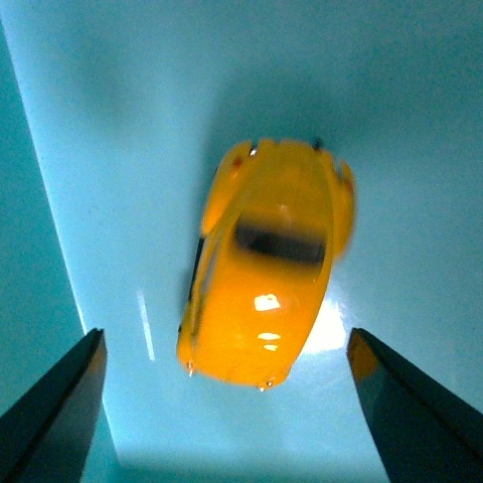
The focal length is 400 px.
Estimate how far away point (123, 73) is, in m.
0.14
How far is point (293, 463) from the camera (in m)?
0.20
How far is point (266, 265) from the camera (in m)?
0.11
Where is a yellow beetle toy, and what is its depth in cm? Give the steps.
Position in the image: (267, 264)
Edges: (198, 249), (329, 277)
Span in pixels = √((329 − 198)² + (277 − 249)²) = 134 px
Actual span ≈ 4.0 cm
Depth = focal length × actual span ÷ span in pixels = 400 × 4.0 ÷ 134 = 11.9 cm
